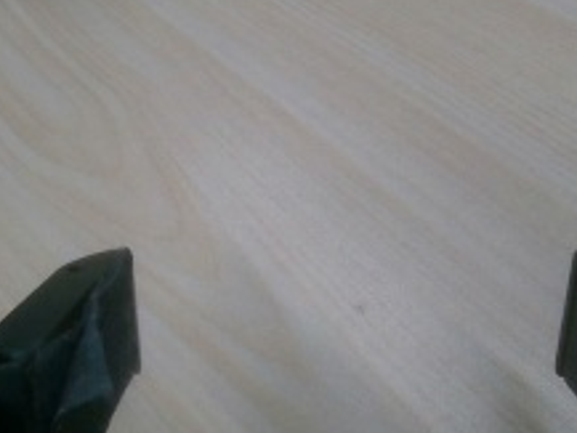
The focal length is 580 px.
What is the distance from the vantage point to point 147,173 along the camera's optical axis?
6.32 inches

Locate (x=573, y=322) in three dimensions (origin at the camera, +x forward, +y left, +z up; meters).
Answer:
(0.092, -0.046, -0.017)

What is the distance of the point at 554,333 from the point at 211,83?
0.383 feet

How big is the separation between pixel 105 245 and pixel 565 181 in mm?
117

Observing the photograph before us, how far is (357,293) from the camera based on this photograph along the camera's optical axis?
5.23 inches

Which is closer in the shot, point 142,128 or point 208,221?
point 208,221

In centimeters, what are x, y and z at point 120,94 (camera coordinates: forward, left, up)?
(17.9, 5.1, 3.7)

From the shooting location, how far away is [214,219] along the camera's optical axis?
0.491 feet

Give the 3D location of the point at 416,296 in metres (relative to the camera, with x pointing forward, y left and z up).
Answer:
(0.130, -0.029, -0.018)

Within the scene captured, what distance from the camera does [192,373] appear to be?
0.128m

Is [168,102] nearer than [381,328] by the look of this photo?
No

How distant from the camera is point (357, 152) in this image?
0.155 meters

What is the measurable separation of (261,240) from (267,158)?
0.085 feet

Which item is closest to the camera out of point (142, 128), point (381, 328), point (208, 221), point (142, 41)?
point (381, 328)

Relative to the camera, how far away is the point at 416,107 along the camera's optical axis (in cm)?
16.1

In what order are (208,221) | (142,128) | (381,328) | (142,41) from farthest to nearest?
(142,41) → (142,128) → (208,221) → (381,328)

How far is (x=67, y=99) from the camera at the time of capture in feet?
0.594

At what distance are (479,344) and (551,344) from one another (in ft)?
0.049

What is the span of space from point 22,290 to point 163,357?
43mm

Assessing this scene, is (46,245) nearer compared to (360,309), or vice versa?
(360,309)

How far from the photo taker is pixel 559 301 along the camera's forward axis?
0.125 metres

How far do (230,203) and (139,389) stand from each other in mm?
52

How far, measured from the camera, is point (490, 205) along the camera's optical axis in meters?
0.141
